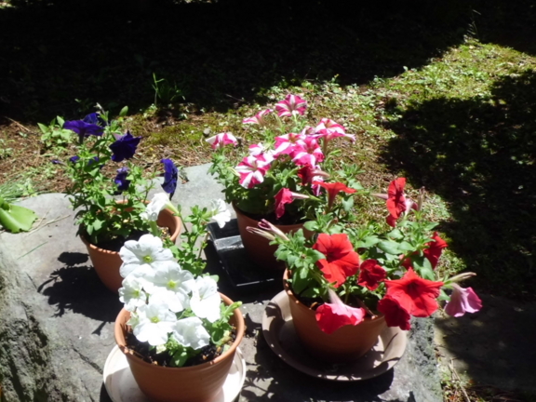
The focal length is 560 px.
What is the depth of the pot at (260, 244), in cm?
99.6
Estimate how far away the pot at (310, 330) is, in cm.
79.8
